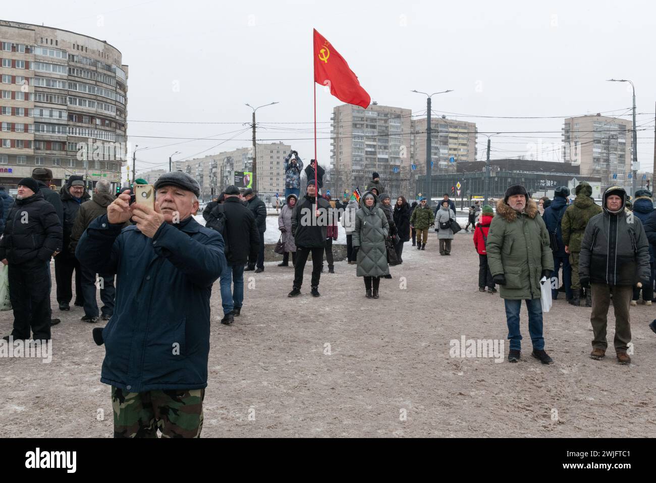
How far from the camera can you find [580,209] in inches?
368

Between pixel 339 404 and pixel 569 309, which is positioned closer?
pixel 339 404

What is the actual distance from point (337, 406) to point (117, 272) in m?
2.70

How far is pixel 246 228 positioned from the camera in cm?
855

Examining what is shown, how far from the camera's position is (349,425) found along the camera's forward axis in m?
4.32

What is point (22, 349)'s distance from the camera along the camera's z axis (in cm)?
638

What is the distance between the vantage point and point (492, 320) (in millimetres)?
8547

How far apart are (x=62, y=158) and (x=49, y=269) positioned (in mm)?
76185

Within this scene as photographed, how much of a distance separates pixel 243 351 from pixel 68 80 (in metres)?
77.6

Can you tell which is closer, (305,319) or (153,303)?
(153,303)

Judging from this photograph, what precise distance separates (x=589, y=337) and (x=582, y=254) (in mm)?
1555

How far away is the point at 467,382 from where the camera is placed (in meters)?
5.52

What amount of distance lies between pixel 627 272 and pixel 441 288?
5.60 metres

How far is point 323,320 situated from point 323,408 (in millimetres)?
3683

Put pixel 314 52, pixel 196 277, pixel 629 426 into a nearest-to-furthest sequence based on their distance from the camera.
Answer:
pixel 196 277 → pixel 629 426 → pixel 314 52

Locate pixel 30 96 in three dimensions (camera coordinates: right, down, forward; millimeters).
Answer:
(-39444, -19204, 71438)

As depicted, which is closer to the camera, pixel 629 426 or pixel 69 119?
pixel 629 426

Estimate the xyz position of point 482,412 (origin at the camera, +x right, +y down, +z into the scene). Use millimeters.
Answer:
(1338, 1473, 4668)

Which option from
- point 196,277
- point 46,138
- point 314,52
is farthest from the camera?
point 46,138

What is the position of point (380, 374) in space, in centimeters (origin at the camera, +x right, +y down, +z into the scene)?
(56, 141, 574)

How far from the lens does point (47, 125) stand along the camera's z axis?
72.7 meters

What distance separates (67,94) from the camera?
72688mm

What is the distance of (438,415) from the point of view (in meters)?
4.59
